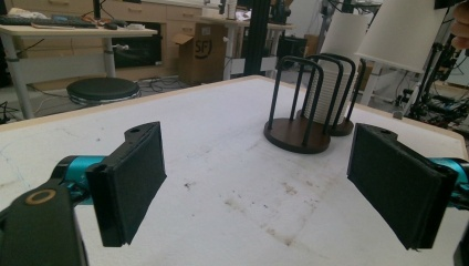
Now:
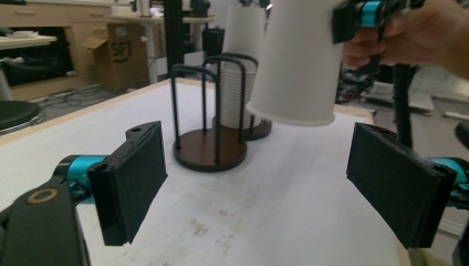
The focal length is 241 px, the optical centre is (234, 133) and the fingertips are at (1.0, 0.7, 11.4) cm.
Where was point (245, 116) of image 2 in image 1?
[332, 113]
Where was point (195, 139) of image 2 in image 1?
[283, 124]
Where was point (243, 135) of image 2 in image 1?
[327, 129]
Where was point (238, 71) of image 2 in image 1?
[335, 70]
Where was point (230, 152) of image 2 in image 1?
[315, 140]
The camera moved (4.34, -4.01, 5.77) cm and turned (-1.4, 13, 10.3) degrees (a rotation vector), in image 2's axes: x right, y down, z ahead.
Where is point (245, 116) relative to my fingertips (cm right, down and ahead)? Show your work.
In image 1: (332, 113)
Lens distortion: small
Corrected for the turn = (332, 113) rotated by (1.4, -13, -10.3) degrees = (268, 97)
Parallax in x = 268 - 245 = 23 px
Pixels from centre = 268 - 234 = 34 px
Depth = (focal length × move right - pixels from centre × move ahead) / parallax = (241 × 4.34 - 34 × 5.77) / 23 = (1045.94 - 196.18) / 23 = 849.76 / 23 = 36.9 cm
Right of the camera = (x - centre x) × depth / focal length = (245 - 234) × 36.9 / 241 = 1.7 cm
Down from the camera = (y - centre y) × depth / focal length = (116 - 133) × 36.9 / 241 = -2.6 cm
Offset = (right, down, depth) - fingertips = (1.7, -2.6, 36.9) - (1.0, 0.7, 11.4) = (0.7, -3.3, 25.5) cm
Between the fingers? no
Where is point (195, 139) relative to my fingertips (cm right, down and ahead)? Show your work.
In image 1: (283, 124)
Lens distortion: small
Corrected for the turn = (283, 124) rotated by (1.4, -13, -10.3) degrees = (225, 115)
Parallax in x = 225 - 195 = 30 px
Pixels from centre = 225 - 234 = -9 px
Depth = (focal length × move right - pixels from centre × move ahead) / parallax = (241 × 4.34 - (-9) × 5.77) / 30 = (1045.94 - (-51.93)) / 30 = 1097.87 / 30 = 36.6 cm
Right of the camera = (x - centre x) × depth / focal length = (195 - 234) × 36.6 / 241 = -5.9 cm
Down from the camera = (y - centre y) × depth / focal length = (139 - 133) × 36.6 / 241 = 0.9 cm
Offset = (right, down, depth) - fingertips = (-5.9, 0.9, 36.6) - (1.0, 0.7, 11.4) = (-6.9, 0.2, 25.2) cm
Between the fingers? no
